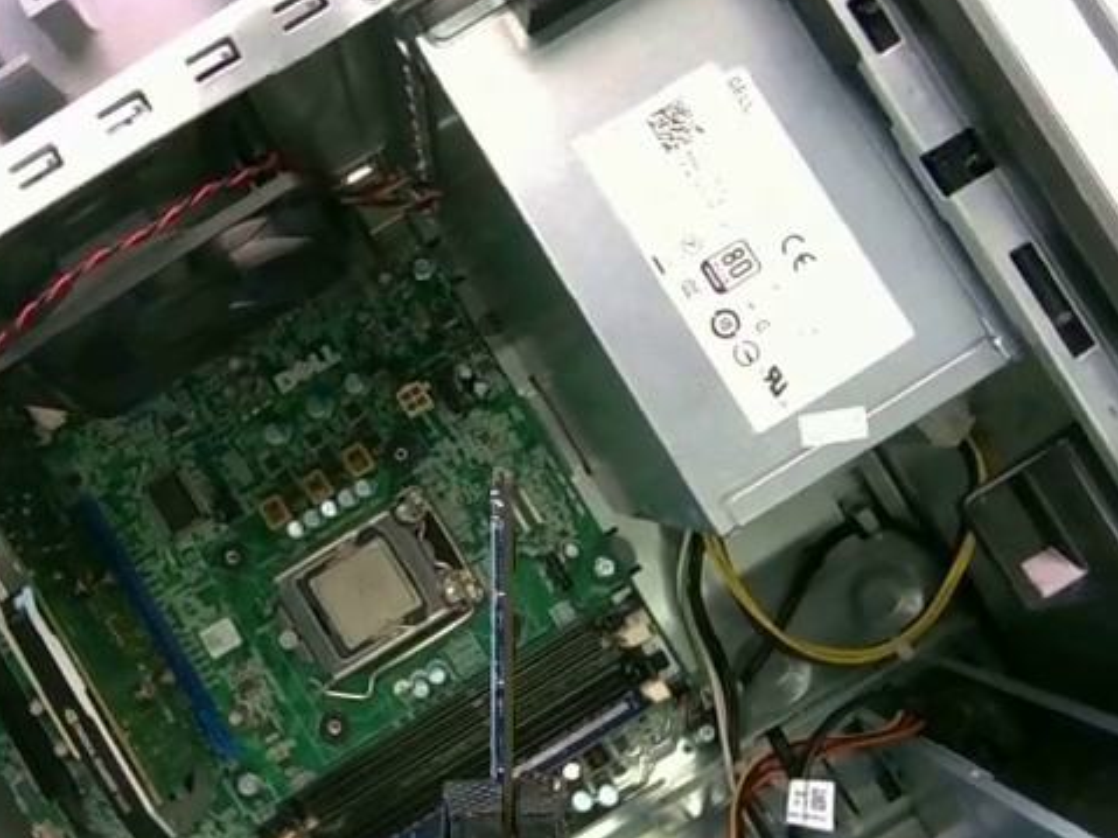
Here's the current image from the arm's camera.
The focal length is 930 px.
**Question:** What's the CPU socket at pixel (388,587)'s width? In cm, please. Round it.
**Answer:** Just about 7 centimeters.

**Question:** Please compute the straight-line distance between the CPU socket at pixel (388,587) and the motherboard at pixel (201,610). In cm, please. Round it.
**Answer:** Approximately 7 centimeters.

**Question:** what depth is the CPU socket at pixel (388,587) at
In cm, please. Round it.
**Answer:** Depth: 34 centimeters.

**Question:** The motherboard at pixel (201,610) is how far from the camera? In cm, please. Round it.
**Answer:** Estimated at 35 centimeters.

